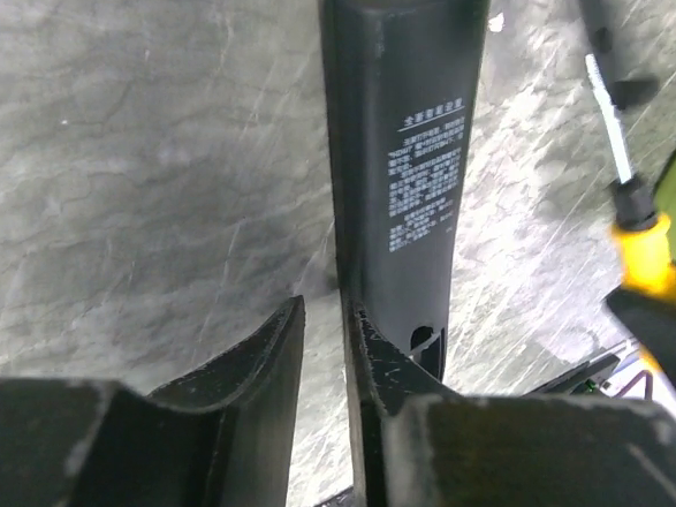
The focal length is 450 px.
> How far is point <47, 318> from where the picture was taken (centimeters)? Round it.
11 cm
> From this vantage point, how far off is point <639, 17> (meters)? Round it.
0.18 m
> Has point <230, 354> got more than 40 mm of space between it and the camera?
Yes
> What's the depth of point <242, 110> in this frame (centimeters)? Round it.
11 cm
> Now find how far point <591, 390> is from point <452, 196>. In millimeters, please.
428 mm
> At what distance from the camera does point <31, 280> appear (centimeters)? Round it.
10 cm
